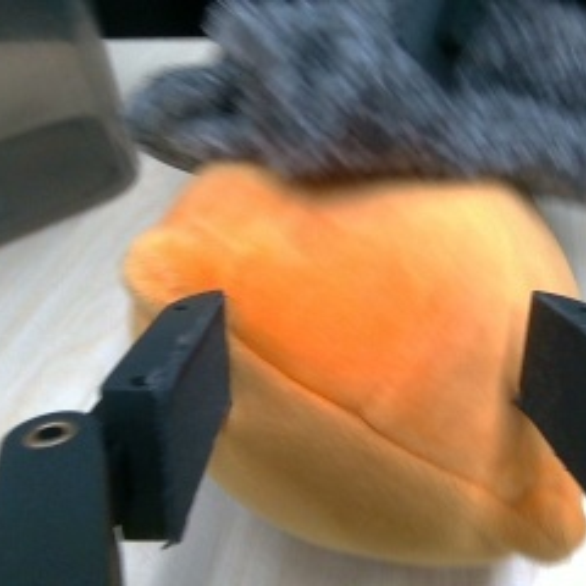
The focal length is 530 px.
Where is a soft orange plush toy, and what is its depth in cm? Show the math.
Pixel: (377, 262)
Endpoints: (130, 286), (572, 280)
Apparent span = √((572 - 130)² + (286 - 280)²) = 442 px
Actual span ≈ 10.6 cm
Depth = focal length × actual span / apparent span = 530 × 10.6 / 442 = 12.7 cm
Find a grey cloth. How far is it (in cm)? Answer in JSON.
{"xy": [572, 115], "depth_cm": 15.1}
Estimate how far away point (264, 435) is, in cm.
10.0
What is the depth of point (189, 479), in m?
0.076
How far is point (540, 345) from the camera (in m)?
0.096
